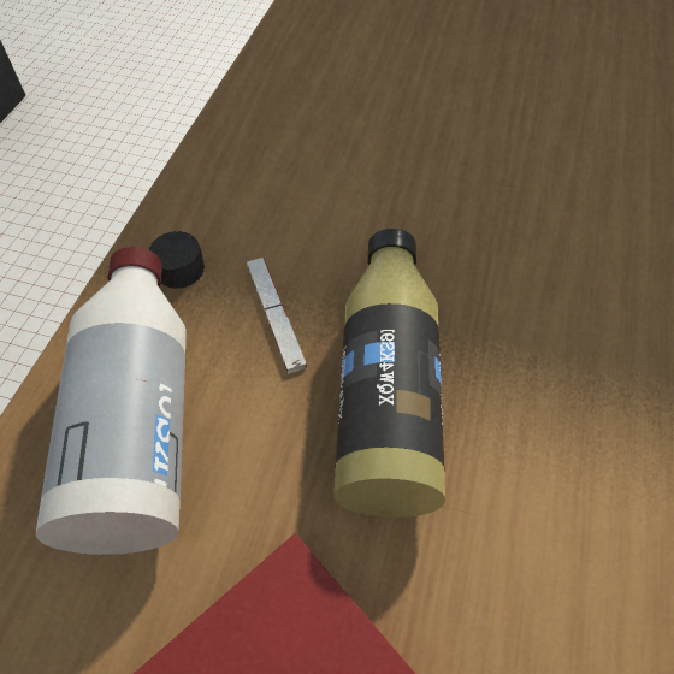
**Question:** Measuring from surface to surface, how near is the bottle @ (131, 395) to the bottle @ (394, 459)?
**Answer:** around 0.073m

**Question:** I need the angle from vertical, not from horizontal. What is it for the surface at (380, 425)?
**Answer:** around 77°

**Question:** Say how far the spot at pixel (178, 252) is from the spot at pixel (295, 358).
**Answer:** around 0.105m

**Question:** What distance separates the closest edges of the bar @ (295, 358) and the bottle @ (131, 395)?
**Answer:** around 0.053m

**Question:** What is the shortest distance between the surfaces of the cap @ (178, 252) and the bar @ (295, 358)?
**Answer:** around 0.028m

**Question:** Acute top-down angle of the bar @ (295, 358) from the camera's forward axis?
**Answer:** around 21°

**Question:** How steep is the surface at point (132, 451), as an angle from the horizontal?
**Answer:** around 30°

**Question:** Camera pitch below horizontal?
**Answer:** around 56°

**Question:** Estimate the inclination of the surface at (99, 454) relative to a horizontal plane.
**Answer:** around 3°

